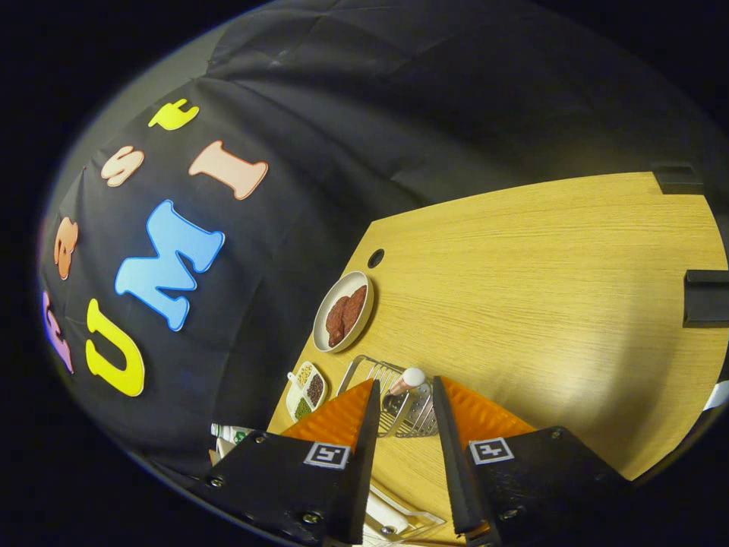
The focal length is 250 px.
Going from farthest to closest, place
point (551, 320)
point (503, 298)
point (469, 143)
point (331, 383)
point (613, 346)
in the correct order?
1. point (469, 143)
2. point (331, 383)
3. point (503, 298)
4. point (551, 320)
5. point (613, 346)

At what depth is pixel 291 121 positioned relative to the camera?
2.437 feet

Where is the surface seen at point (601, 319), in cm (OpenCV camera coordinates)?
(20.8, 4.6, 14.2)

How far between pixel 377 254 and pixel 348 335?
0.810 feet

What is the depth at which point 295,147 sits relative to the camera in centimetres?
79.1

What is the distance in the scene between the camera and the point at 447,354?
26.9 centimetres

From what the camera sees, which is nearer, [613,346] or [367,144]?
[613,346]

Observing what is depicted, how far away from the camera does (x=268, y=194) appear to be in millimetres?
756

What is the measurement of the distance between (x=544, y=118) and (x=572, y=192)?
1.335 ft

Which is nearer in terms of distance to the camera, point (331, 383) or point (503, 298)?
point (503, 298)

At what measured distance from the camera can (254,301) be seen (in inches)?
27.61

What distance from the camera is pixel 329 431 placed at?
84mm

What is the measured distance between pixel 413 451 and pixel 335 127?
3.274 feet

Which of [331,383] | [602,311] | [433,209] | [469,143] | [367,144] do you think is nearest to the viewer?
[602,311]

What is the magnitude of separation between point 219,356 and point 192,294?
0.220 metres

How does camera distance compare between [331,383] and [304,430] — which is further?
[331,383]

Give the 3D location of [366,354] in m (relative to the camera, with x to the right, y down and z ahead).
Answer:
(0.000, 0.153, 0.392)

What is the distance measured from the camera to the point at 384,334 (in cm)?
38.7

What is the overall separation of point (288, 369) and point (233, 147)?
895mm

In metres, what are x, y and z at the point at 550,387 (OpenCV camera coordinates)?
(0.157, 0.114, 0.149)

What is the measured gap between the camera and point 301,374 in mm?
487

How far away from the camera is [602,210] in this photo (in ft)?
0.599

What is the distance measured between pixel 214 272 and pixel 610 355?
85.1 cm
